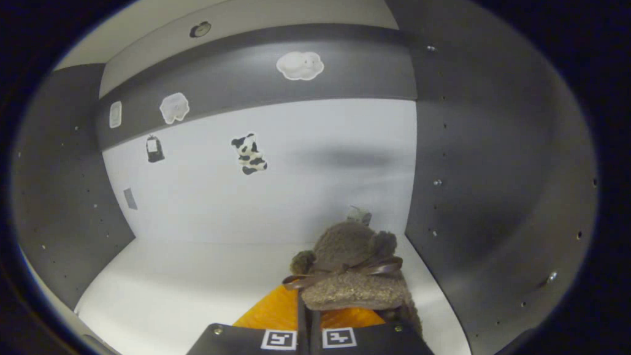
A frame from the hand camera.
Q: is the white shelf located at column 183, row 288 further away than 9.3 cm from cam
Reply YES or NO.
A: YES
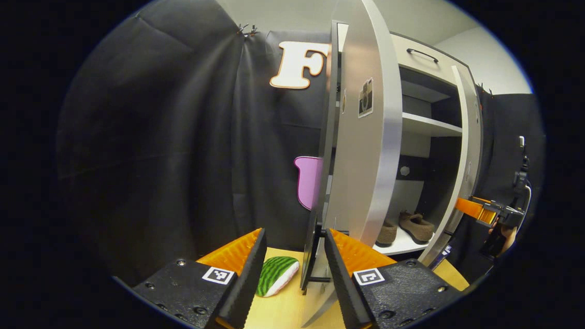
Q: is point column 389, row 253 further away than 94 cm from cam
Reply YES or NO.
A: NO
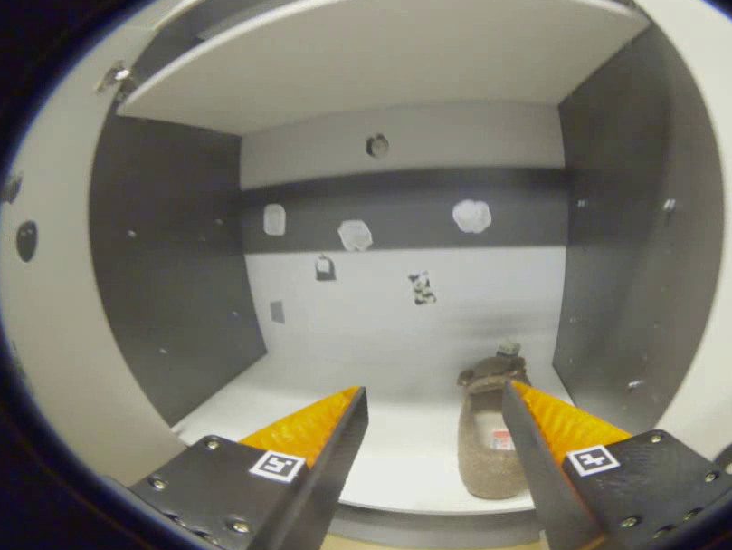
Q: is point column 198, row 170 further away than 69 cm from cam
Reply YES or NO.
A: NO
